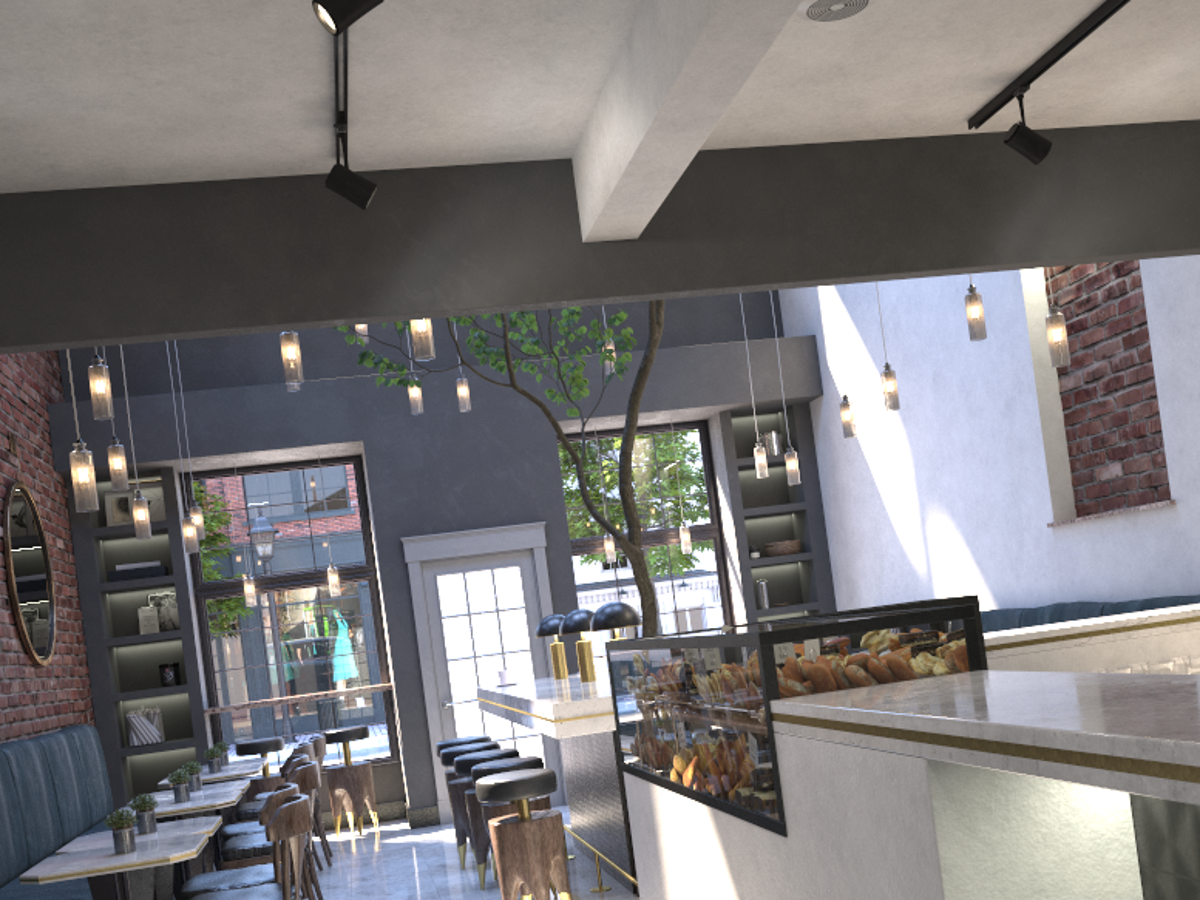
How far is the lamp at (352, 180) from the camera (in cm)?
417.2
